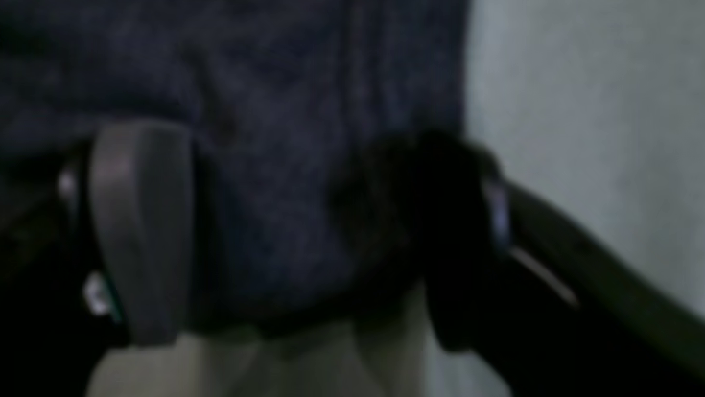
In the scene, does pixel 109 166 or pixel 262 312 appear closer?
pixel 109 166

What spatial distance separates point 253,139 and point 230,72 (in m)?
0.016

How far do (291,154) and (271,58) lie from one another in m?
0.022

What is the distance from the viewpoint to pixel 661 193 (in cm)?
12.3

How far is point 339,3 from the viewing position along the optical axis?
11.3cm

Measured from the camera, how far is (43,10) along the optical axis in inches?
4.25

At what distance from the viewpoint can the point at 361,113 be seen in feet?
0.363

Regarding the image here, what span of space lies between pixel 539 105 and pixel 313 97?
53 millimetres

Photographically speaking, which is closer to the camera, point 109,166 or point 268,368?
point 109,166

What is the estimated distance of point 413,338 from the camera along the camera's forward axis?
4.71 inches

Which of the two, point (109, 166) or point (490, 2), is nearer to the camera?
point (109, 166)

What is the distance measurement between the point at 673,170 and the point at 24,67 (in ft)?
0.478

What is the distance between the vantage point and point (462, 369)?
12.2cm

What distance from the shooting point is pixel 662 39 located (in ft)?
0.411

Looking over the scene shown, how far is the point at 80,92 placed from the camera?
0.364 ft

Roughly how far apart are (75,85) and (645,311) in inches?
4.43

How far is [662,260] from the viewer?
122mm

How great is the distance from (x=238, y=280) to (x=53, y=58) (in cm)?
6.4

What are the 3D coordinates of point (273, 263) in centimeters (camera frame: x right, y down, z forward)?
(-1.6, 1.3, 10.6)

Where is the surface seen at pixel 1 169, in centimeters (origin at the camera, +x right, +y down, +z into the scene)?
(-7.9, -0.7, 11.1)

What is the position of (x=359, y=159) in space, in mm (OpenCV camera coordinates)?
(1, -8, 110)
